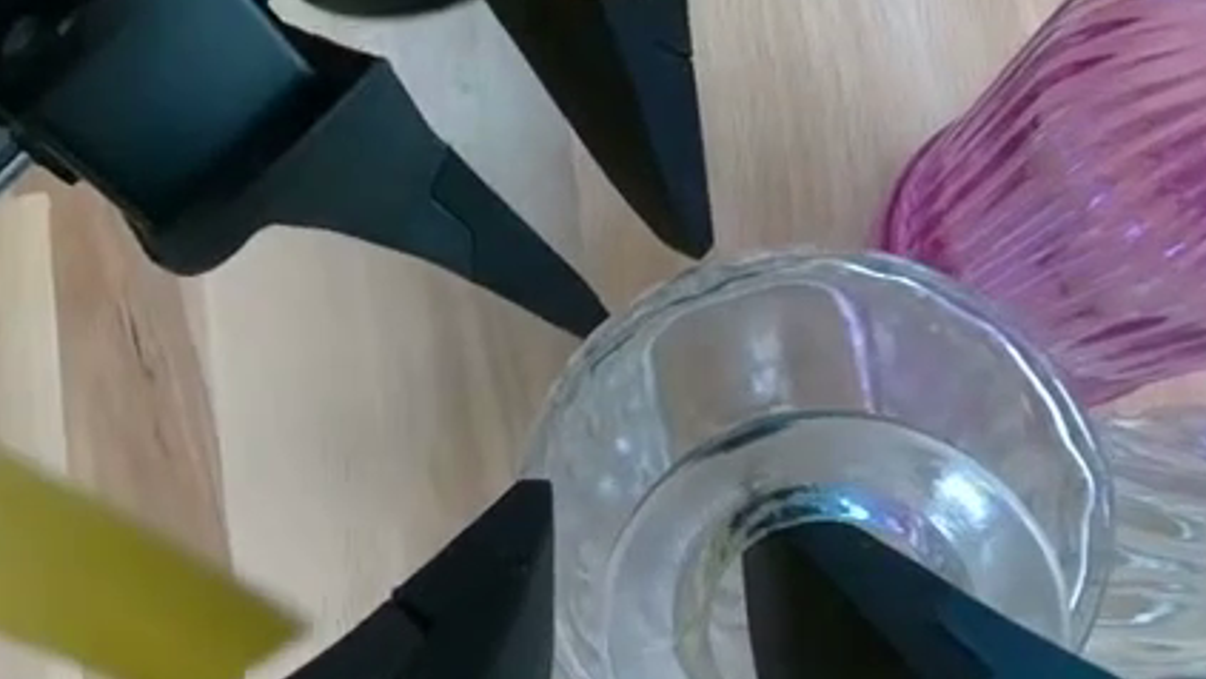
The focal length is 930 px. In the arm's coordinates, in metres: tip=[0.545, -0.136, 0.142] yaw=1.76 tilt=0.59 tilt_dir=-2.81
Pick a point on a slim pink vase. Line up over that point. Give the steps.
Slim pink vase: at (1184, 195)
Going straight down, the gripper lands at: (649, 512)
Gap right in the picture ≈ 0.070 m
Gap up in the picture ≈ 0.041 m
Picture right, in the arm's axes = (cos(yaw), sin(yaw)) = (cos(1.76), sin(1.76)) = (-0.188, 0.982)
Picture up, in the arm's axes = (-sin(yaw), cos(yaw)) = (-0.982, -0.188)
Move = gap right * picture right + gap up * picture up = 0.070 * (-0.188, 0.982) + 0.041 * (-0.982, -0.188) = (-0.053, 0.061) m
New position = tip + move = (0.545, -0.136) + (-0.053, 0.061) = (0.492, -0.075) m
Length of the move = sqrt((-0.053)^2 + 0.061^2) = 0.081 m
Lined up before moving (within 0.02 m)? 0.081 >= 0.02, so no
